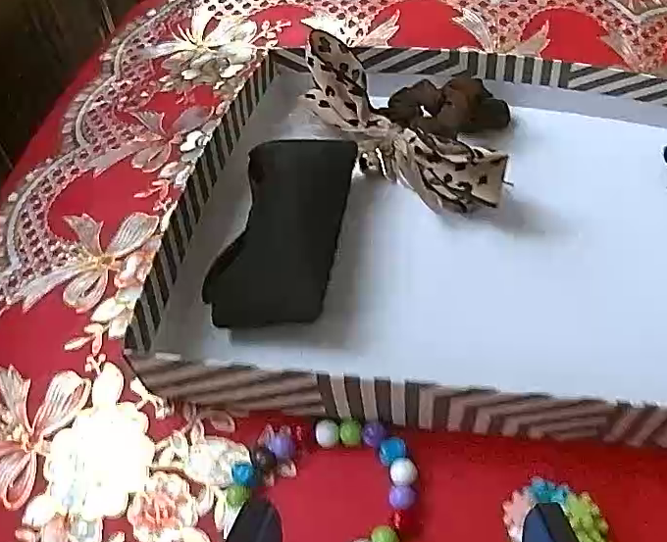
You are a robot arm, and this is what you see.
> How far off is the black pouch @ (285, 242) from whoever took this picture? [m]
0.253
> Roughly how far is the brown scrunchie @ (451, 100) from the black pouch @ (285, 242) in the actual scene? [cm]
12.9
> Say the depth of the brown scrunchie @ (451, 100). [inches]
12.3
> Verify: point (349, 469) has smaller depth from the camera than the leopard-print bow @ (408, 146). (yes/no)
Yes
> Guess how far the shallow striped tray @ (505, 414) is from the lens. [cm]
19.8
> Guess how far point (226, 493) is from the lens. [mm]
215
